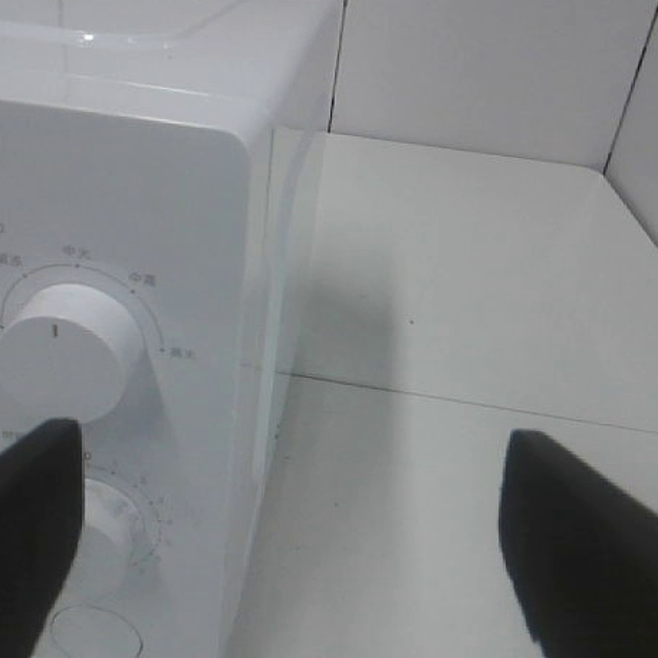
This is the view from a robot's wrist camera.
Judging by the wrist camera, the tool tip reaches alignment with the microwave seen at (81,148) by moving up.
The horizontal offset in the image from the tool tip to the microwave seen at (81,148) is 5.8 centimeters left.
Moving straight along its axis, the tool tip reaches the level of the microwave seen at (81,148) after 8.8 centimeters.
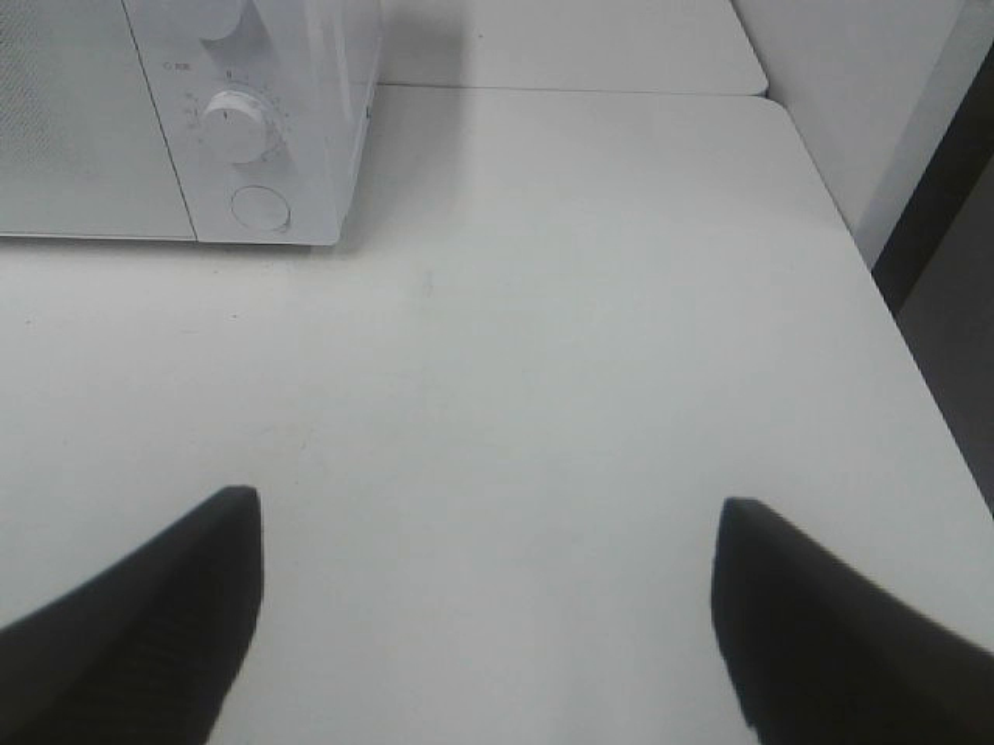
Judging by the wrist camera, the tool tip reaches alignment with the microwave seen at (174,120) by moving up.
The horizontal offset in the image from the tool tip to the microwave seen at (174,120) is 17.6 centimeters left.
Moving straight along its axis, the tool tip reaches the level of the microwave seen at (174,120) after 35.9 centimeters.
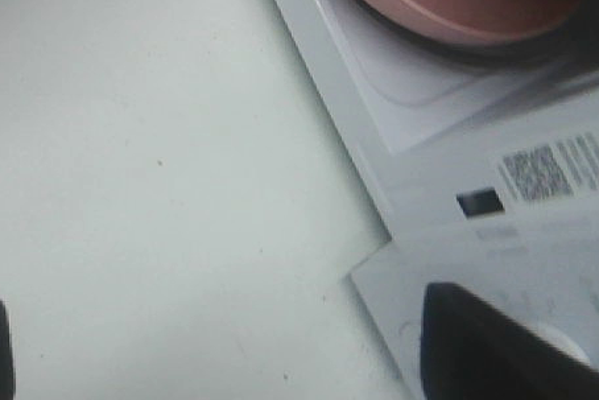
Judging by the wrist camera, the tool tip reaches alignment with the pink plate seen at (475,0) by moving up.
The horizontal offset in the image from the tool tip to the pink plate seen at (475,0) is 13.0 centimeters right.
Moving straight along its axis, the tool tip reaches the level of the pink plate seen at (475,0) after 23.5 centimeters.
